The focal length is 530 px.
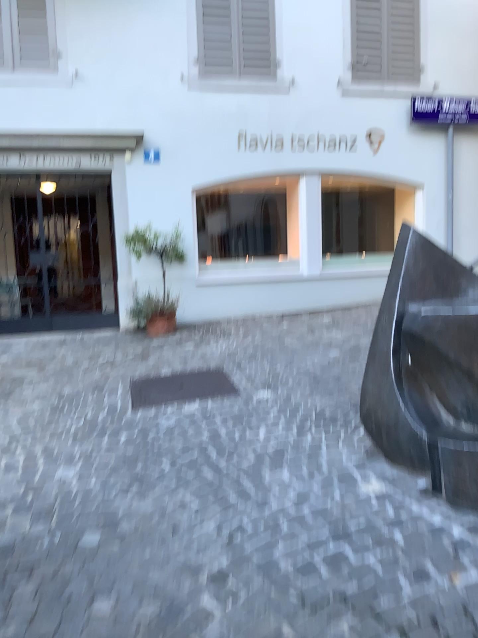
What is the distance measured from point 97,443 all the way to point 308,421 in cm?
133

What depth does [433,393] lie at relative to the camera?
2.39 meters

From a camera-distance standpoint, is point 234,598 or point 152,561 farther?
point 152,561

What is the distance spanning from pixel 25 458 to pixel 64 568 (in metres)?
1.32

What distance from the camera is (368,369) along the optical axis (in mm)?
2680

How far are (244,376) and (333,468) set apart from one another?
1.75 metres

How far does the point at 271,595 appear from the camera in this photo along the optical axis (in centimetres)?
189

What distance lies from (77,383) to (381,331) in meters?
2.62

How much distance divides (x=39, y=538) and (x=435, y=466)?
68.7 inches

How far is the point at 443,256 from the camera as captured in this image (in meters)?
2.68

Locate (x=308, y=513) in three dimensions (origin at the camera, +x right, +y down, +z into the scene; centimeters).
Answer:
(31, 87, 231)

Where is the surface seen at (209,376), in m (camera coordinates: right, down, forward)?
(-0.23, 0.51, 4.23)

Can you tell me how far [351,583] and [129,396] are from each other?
2433 millimetres

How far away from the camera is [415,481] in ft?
7.98

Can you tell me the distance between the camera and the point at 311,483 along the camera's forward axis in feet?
8.43

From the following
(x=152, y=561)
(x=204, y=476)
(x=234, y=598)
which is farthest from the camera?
(x=204, y=476)

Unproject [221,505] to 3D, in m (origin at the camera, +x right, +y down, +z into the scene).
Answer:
(-0.08, 0.89, 2.45)

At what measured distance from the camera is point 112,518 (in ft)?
7.94

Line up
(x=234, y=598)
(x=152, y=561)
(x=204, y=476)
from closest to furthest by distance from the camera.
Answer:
(x=234, y=598) < (x=152, y=561) < (x=204, y=476)

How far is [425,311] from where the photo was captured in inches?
93.7

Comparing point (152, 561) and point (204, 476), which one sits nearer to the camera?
point (152, 561)

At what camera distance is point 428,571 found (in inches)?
71.9
